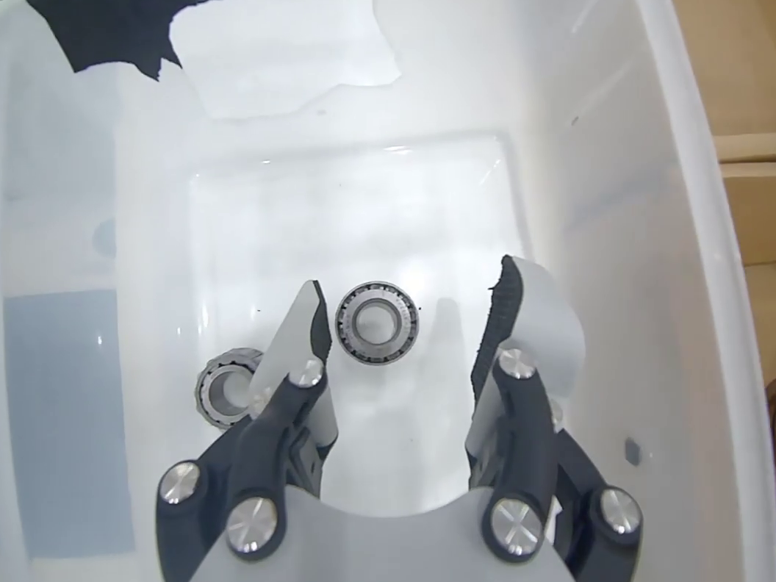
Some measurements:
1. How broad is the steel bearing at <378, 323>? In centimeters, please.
3.9 centimeters.
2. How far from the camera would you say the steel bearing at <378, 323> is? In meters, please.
0.171 meters.
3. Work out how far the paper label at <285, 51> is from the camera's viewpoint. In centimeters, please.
11.4 centimeters.
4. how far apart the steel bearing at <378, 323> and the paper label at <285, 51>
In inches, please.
4.5 inches.
